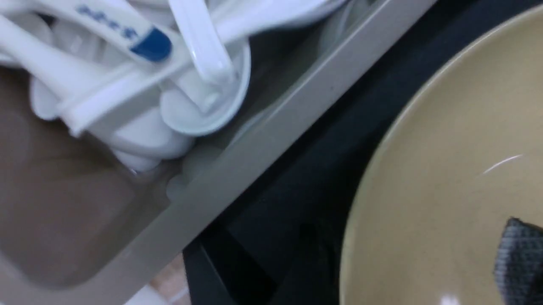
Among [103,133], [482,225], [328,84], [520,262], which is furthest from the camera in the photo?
[103,133]

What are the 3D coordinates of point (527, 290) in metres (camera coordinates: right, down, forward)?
(0.057, 0.030, 0.086)

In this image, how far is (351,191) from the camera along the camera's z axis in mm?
211

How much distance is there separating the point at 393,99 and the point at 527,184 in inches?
3.16

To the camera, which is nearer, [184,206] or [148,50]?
[184,206]

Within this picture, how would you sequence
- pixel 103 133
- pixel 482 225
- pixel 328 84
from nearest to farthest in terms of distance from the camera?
pixel 328 84 < pixel 482 225 < pixel 103 133

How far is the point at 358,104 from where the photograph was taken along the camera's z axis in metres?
0.207

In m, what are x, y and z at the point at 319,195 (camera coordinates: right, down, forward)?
(0.026, 0.021, 0.212)

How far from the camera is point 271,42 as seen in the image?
202 mm

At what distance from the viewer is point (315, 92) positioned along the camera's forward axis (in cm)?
11.2

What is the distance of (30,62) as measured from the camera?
16.0cm

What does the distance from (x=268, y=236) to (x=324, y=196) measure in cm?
3.9

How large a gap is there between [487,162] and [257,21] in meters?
0.103

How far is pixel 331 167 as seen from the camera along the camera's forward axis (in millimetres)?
210

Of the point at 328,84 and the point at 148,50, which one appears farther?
the point at 148,50

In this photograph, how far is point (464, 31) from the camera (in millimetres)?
202

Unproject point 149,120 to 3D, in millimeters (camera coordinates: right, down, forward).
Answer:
(-58, -17, 180)

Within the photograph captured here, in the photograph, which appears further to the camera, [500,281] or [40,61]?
[40,61]

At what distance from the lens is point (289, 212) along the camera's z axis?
0.213 meters

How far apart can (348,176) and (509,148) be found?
0.083m

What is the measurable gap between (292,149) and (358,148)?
1.42 inches

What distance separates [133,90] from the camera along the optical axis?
0.524 feet

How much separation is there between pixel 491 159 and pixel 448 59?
80mm
